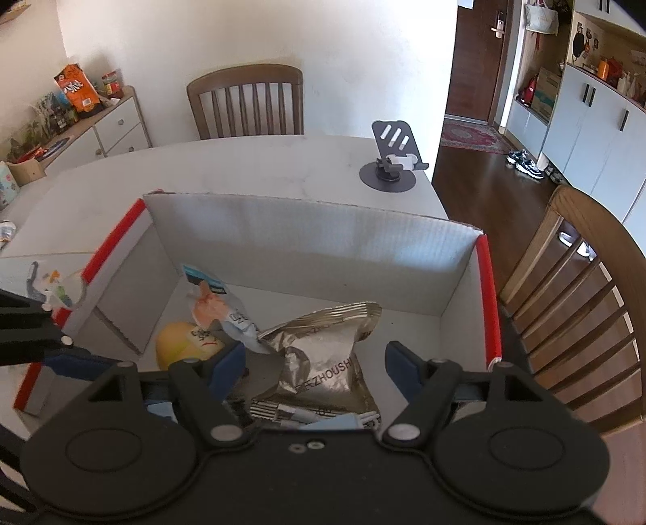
Q: Say which is nearer to the lens: the silver bag at (323, 355) or point (185, 308).
A: The silver bag at (323, 355).
Q: Q: distance between the grey phone stand at (391, 165) and the box at (303, 242)?
A: 199mm.
Q: camera to the grey phone stand at (391, 165) distance pls
A: 355mm.
Q: Please tell me the depth of the sideboard at (101, 129) as seen from the camera.
A: 798mm.
Q: Can you tell if the box at (303, 242) is closer to the camera than point (465, 219)?
A: Yes.
Q: How far from the camera would you say point (195, 278) is?
A: 242mm.
